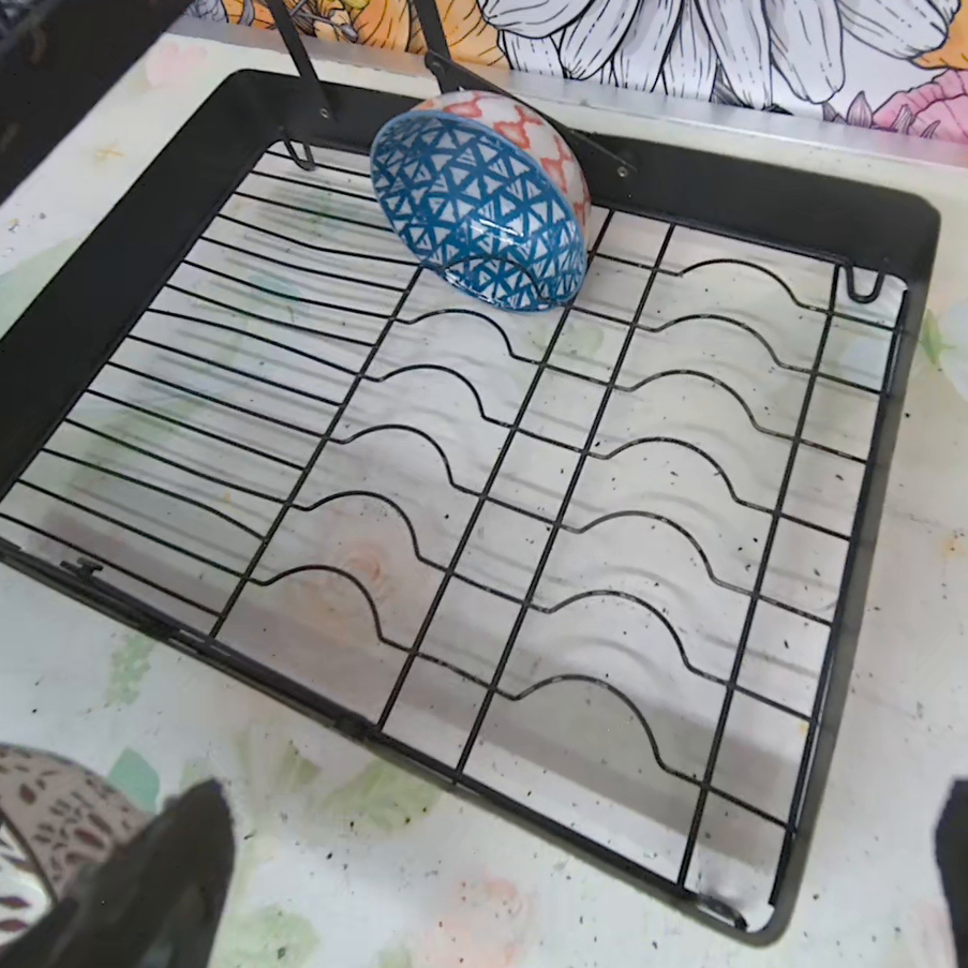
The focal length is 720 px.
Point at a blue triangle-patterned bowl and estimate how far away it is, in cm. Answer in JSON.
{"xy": [475, 169], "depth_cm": 38.8}
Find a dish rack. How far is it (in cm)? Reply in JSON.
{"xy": [518, 536], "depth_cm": 33.3}
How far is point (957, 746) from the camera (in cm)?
28.3
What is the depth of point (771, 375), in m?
0.34
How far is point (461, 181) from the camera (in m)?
0.39
